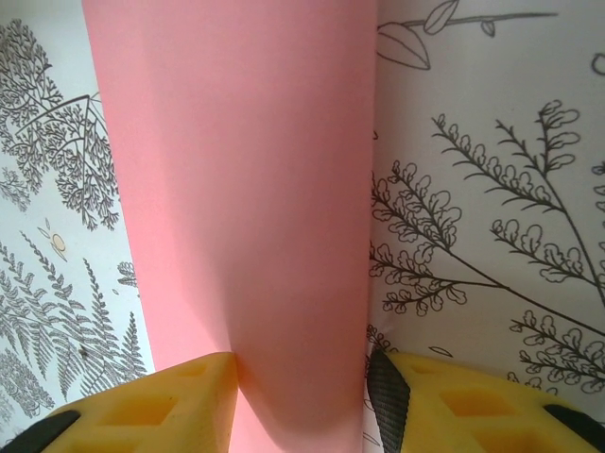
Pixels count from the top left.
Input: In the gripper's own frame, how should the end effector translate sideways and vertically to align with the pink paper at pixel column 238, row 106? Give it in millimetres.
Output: left by 15 / up by 62
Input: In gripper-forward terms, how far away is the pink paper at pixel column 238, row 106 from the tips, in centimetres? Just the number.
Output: 1.1
